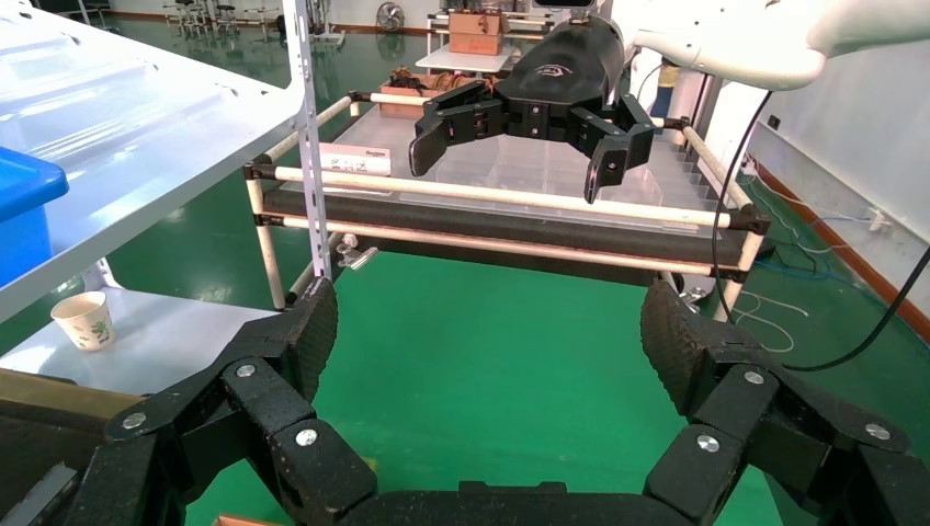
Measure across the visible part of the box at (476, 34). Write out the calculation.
Real size ~ 33.3 cm
Endpoints: (449, 33), (502, 35)
Size in pixels = sqrt((502 - 449)**2 + (35 - 33)**2) = 53 px
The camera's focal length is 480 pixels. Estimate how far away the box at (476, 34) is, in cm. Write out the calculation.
Depth = focal length * real size / size in pixels = 480 * 33.3 / 53 = 301.6 cm
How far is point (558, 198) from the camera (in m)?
0.959
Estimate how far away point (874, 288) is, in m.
2.279
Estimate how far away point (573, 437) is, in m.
0.553
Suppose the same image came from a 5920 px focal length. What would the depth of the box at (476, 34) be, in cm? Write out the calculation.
Depth = focal length * real size / size in pixels = 5920 * 33.3 / 53 = 3719.5 cm
